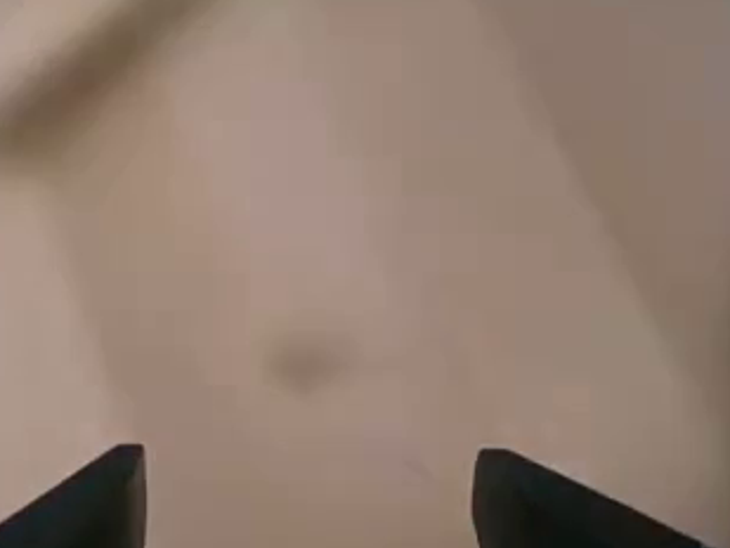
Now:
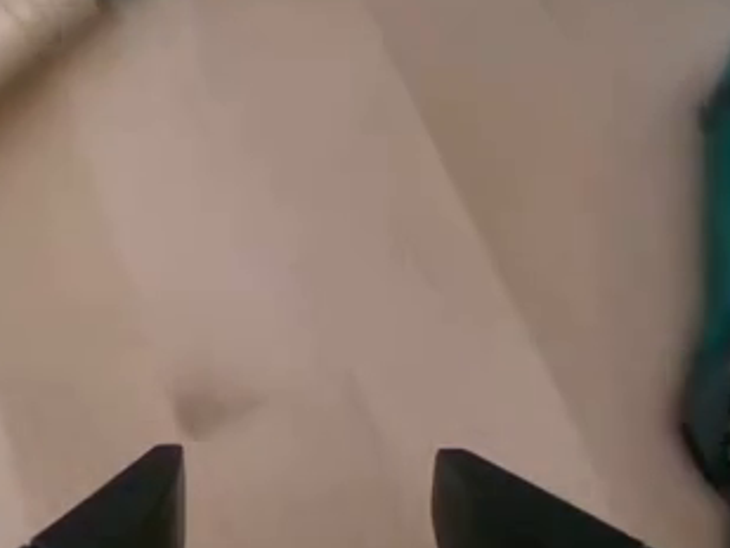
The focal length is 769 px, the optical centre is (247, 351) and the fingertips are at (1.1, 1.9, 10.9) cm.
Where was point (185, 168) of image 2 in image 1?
[282, 131]
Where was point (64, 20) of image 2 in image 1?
out of view
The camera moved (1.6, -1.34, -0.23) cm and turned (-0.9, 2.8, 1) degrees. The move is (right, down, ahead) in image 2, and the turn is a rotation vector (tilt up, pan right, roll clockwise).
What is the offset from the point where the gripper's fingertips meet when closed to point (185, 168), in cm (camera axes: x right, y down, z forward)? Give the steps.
In image 1: (282, 131)
Lens distortion: small
Without the rotation = (282, 131) rotated by (0.9, -2.8, -1) degrees = (241, 118)
Shift in x = 241 - 185 = 56 px
Pixels from centre = 241 - 247 = -6 px
Depth = (focal length · move right - pixels from centre · move ahead) / shift = (769 · 1.6 - (-6) · (-0.23)) / 56 = (1230.4 - 1.38) / 56 = 1229.02 / 56 = 21.9 cm
Right of the camera = (x - centre x) · depth / focal length = (185 - 247) · 21.9 / 769 = -1.8 cm
Down from the camera = (y - centre y) · depth / focal length = (168 - 351) · 21.9 / 769 = -5.2 cm
From the fingertips = (right, down, depth) - fingertips = (-1.8, -5.2, 21.9) - (1.1, 1.9, 10.9) = (-2.9, -7.1, 11.0) cm
Is that point where the fingertips would close? no
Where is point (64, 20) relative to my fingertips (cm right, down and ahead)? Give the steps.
In image 1: out of view, so can't triangulate
Estimated depth ≈ 22.5 cm
Right of the camera = (x - centre x) · depth / focal length = (64 - 247) · 22.5 / 769 = -5.4 cm
Down from the camera = (y - centre y) · depth / focal length = (20 - 351) · 22.5 / 769 = -9.7 cm
From the fingertips = (right, down, depth) - fingertips = (-5.4, -9.7, 22.5) - (1.1, 1.9, 10.9) = (-6.5, -11.6, 11.6) cm
Is that point where the fingertips would close? no
